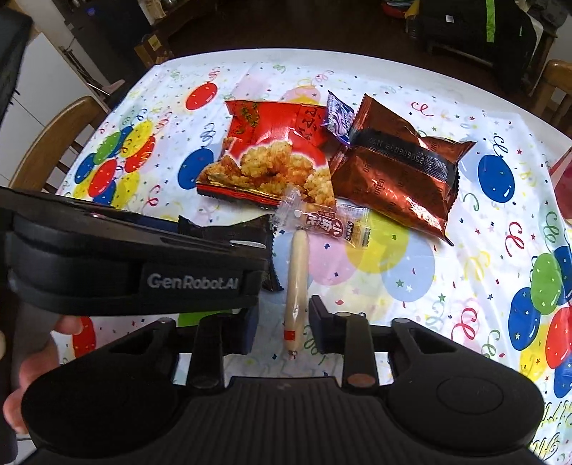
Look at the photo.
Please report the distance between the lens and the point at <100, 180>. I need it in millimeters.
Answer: approx. 266 millimeters
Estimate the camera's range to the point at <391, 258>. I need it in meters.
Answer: approx. 0.176 meters
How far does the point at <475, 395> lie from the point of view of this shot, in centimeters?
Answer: approx. 4.2 centimeters
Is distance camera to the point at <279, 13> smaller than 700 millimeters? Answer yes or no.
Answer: no
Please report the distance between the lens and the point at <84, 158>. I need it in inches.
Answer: approx. 11.5 inches
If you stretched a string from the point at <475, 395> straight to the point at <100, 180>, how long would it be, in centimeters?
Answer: approx. 36.4 centimeters
